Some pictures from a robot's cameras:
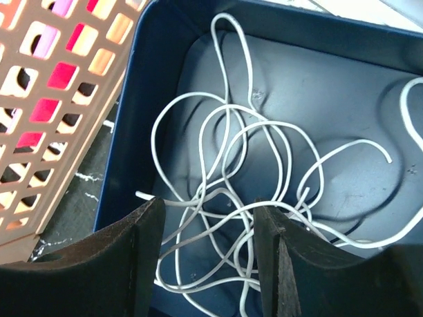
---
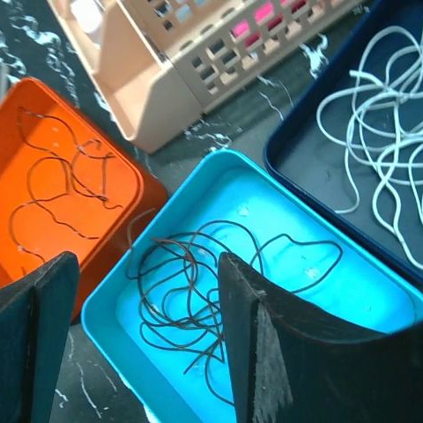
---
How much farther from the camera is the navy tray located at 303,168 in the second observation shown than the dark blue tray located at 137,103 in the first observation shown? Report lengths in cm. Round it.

17 cm

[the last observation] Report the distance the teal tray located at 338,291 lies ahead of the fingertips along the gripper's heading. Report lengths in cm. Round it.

approx. 6 cm

